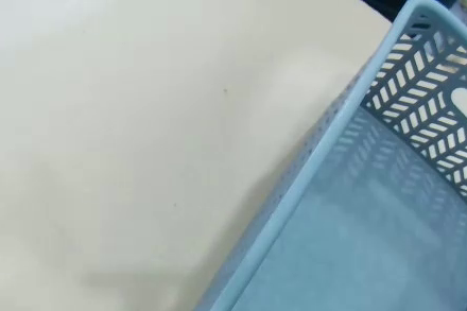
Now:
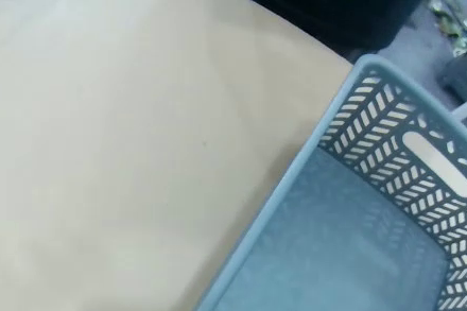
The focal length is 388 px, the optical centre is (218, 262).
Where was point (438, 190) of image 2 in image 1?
out of view
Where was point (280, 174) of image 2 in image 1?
[312, 130]
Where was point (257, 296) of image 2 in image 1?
[285, 269]
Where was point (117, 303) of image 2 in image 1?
[121, 275]
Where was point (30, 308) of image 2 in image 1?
[19, 281]
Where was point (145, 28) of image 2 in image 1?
out of view
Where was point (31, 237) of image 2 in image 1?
[22, 198]
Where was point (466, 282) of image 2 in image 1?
out of view
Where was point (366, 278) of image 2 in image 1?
[406, 252]
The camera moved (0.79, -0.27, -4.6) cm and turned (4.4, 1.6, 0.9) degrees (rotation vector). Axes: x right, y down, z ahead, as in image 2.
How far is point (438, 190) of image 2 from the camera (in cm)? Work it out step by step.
Same point in image 1: out of view, so can't triangulate
Depth ≈ 30.6 cm
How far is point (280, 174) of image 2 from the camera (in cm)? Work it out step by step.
Same point in image 1: (312, 130)
Lens distortion: too large to triangulate
Depth ≈ 34.1 cm
